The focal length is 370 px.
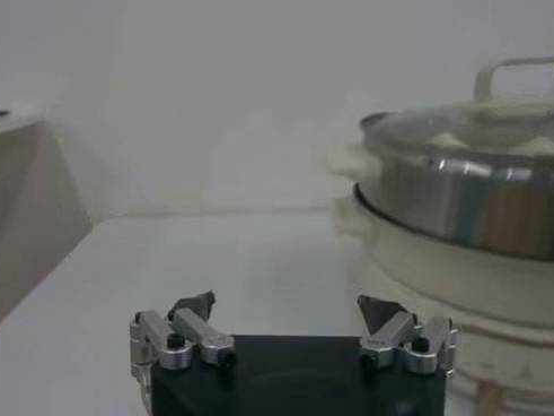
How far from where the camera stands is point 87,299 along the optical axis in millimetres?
492

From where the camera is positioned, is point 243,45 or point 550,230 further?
point 243,45

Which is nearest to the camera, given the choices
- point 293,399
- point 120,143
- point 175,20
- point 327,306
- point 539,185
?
point 293,399

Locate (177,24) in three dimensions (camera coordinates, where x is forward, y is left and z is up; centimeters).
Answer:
(61.7, 16.6, 30.6)

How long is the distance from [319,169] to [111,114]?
15.60 inches

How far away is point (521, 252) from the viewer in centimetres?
25.8

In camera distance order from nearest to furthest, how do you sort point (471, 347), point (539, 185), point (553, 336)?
point (539, 185), point (553, 336), point (471, 347)

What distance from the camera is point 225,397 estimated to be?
0.416ft

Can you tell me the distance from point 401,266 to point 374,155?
0.103m

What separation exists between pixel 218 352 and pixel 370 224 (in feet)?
0.800

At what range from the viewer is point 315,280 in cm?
51.1

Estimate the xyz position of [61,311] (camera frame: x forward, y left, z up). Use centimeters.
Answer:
(46.8, 27.6, -13.2)

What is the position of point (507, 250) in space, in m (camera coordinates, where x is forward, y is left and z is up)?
(0.262, -0.163, -0.030)

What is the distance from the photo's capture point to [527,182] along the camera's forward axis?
245 mm

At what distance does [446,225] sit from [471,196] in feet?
0.100

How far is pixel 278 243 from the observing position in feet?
2.021

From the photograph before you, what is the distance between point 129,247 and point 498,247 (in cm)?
54.1

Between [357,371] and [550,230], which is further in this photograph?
[550,230]

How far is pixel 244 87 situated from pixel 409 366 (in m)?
0.589

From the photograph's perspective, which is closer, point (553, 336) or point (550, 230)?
point (550, 230)

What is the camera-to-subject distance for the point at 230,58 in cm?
63.9

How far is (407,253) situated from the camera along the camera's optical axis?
1.054 ft

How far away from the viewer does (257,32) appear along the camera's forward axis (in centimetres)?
62.5
